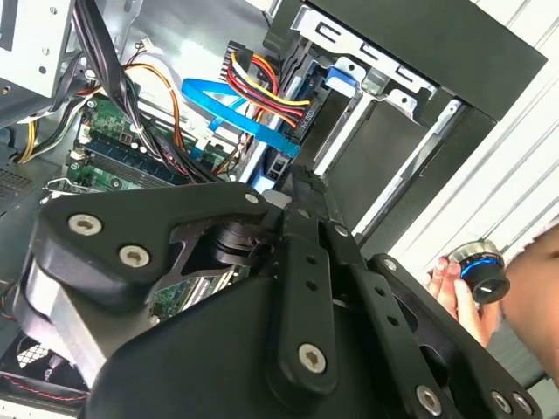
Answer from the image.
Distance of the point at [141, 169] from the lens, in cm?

33.5 centimetres

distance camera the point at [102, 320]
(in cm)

6.4 centimetres

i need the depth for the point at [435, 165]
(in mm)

195 millimetres

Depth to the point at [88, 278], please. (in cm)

6.4 centimetres

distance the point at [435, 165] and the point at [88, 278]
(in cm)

18.4 centimetres

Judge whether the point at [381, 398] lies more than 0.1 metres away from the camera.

no

